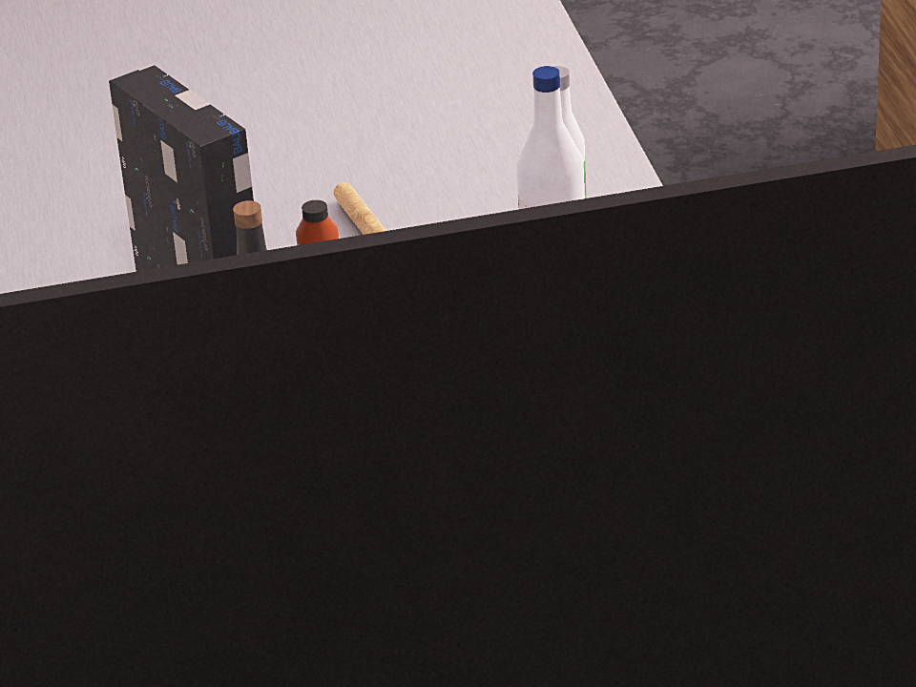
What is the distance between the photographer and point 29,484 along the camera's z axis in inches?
92.46

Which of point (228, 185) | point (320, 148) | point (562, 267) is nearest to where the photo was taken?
point (562, 267)

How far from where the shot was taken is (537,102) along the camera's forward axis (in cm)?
306.0

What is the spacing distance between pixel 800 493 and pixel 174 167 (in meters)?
0.880

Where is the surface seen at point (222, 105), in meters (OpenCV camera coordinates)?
(-0.311, -0.315, 3.644)

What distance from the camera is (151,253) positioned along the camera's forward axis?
3202mm

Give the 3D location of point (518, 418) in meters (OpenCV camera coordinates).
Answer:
(0.053, 0.066, 2.423)

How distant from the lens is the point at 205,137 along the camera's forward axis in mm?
2996

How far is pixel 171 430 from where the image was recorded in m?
2.350

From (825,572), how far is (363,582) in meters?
0.447

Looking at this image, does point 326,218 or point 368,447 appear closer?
point 368,447

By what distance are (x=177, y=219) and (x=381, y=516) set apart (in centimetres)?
75.7

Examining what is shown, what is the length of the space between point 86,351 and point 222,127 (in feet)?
2.513

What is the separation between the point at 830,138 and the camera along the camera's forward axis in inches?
183.77

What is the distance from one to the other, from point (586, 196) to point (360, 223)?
28.0cm

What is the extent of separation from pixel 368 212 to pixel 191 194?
1.183ft

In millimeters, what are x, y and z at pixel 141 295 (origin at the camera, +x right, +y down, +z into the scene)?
(-260, -40, 2270)

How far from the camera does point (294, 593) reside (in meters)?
2.476

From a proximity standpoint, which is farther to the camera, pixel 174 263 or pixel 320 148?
pixel 320 148

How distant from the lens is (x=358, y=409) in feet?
7.810

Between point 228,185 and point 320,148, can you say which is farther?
point 320,148

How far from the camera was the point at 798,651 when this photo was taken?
2.649m

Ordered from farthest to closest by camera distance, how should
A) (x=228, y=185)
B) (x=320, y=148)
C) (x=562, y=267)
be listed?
(x=320, y=148) → (x=228, y=185) → (x=562, y=267)
